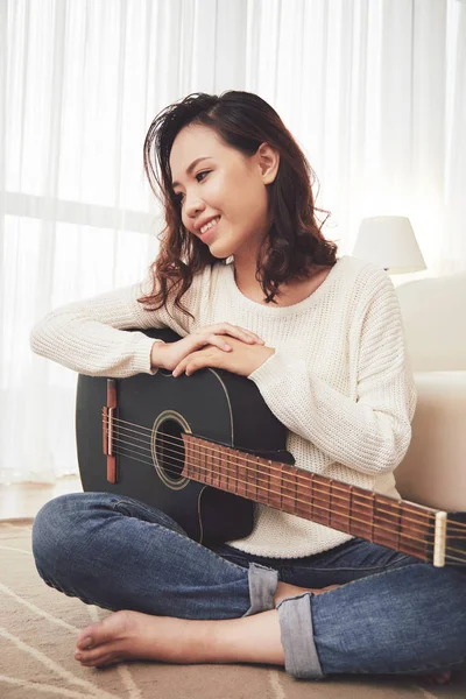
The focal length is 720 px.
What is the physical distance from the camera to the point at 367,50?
140 inches

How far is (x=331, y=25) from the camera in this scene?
11.4 feet

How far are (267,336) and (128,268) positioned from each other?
69.2 inches

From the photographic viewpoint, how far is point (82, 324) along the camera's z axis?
1.41 meters

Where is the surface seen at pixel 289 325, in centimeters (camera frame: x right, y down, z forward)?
(10, -4, 128)

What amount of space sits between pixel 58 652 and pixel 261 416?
1.58ft

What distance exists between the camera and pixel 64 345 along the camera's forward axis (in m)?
1.40

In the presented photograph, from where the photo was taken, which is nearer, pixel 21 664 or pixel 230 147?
pixel 21 664

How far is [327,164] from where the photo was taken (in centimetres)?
350

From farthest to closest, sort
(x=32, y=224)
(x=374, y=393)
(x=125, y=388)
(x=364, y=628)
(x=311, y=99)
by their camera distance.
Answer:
(x=311, y=99) → (x=32, y=224) → (x=125, y=388) → (x=374, y=393) → (x=364, y=628)

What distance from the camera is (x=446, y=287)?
183 cm

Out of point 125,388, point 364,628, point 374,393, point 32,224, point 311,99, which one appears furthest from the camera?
point 311,99

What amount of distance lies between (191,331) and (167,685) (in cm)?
68

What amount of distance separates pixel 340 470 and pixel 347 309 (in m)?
0.28

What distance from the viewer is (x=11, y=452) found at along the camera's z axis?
272 cm

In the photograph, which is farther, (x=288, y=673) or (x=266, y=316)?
(x=266, y=316)

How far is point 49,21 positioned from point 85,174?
57cm

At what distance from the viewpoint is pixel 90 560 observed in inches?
41.9

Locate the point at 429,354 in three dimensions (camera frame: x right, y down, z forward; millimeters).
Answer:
(488, 13, 1776)

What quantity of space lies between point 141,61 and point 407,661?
2.59m

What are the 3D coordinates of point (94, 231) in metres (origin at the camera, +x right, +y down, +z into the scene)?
(-0.56, -0.48, 2.88)

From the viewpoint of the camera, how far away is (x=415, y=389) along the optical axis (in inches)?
47.8

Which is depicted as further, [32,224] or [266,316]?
[32,224]
